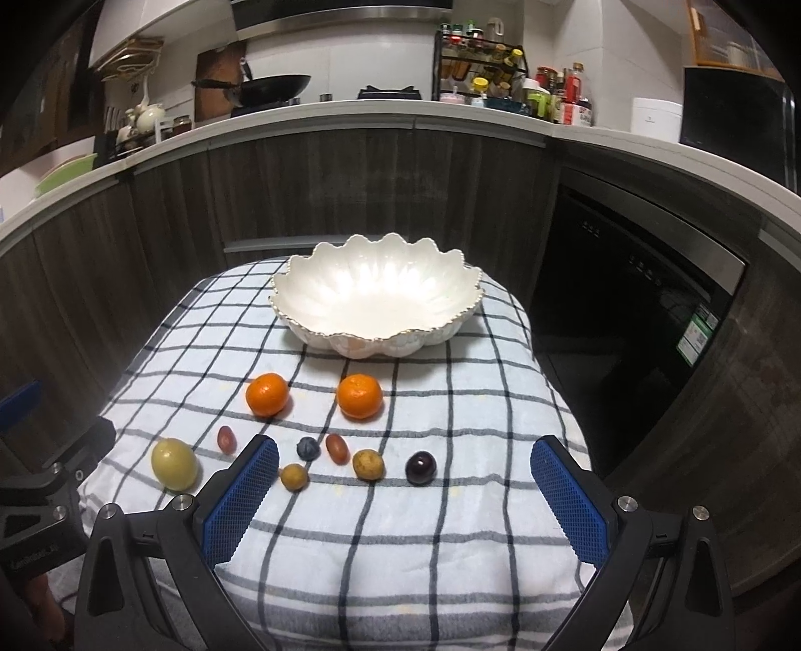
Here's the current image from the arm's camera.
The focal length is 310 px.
If the robot picked up the tan fruit seen at (x=368, y=463) and carried it over to the scalloped white bowl seen at (x=301, y=300), would it move up or down in the image?
Answer: Up.
Looking at this image, is the tan fruit seen at (x=368, y=463) too wide for a gripper whose fingers open to 60 millimetres? Answer yes or no.
Answer: No.
In the displayed image, does the brown round fruit seen at (x=294, y=476) lie down or up relative to the scalloped white bowl seen at (x=301, y=300)?
Answer: Down.
Relative to where the brown round fruit seen at (x=294, y=476) is, is the scalloped white bowl seen at (x=301, y=300) closer to the lens or farther from it?
Answer: Farther.
Down or up in the picture: which way must the scalloped white bowl seen at (x=301, y=300) go to end up at the bluish berry?
Answer: Down.
With respect to the scalloped white bowl seen at (x=301, y=300), where is the bluish berry in depth from the camera: farther or closer?
Answer: Closer.
